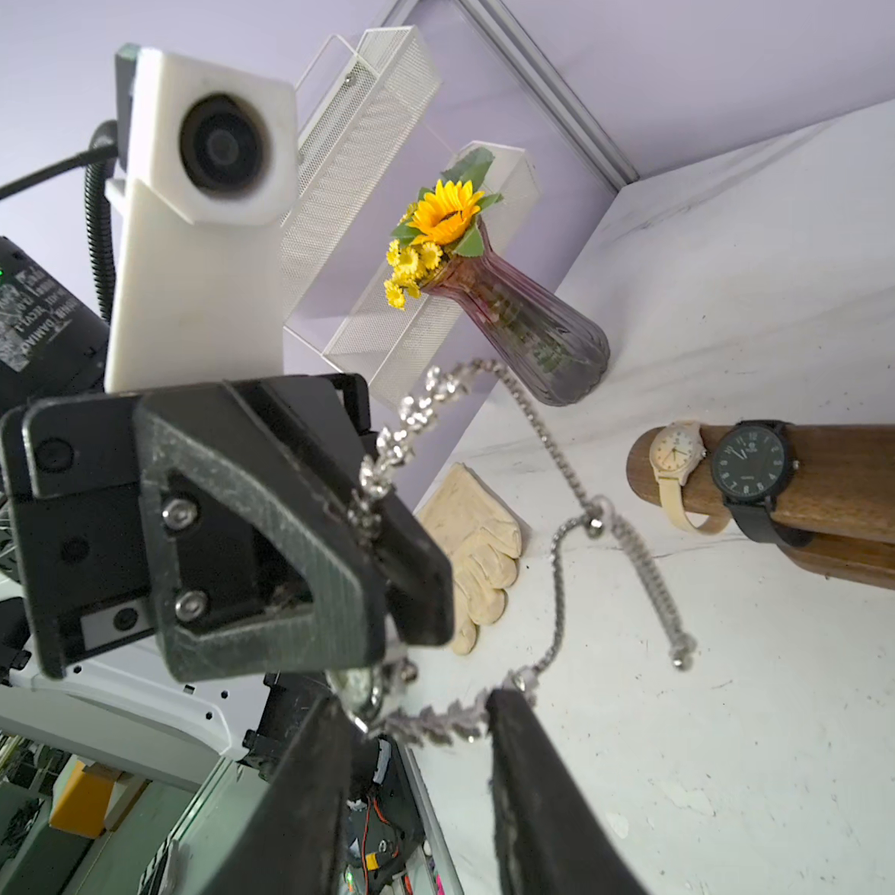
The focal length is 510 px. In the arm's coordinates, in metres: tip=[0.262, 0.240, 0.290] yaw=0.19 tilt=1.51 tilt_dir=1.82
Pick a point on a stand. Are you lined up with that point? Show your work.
Stand: pixel (879, 480)
Where the gripper would land if lowered vertically: (417, 719)
Error right in the image: about 0.105 m
Error up in the image: about 0.133 m
Image right, in the arm's axes = (cos(yaw), sin(yaw)) = (cos(0.19), sin(0.19)) = (0.982, 0.189)
Image up, in the arm's axes = (-sin(yaw), cos(yaw)) = (-0.189, 0.982)
Move = error right * image right + error up * image up = 0.105 * (0.982, 0.189) + 0.133 * (-0.189, 0.982) = (0.078, 0.150) m
Goal = tip + move = (0.262, 0.240) + (0.078, 0.150) = (0.340, 0.390) m
Distance to move = sqrt(0.078^2 + 0.150^2) = 0.169 m
Lined up (within 0.02 m)? 0.169 >= 0.02, so no
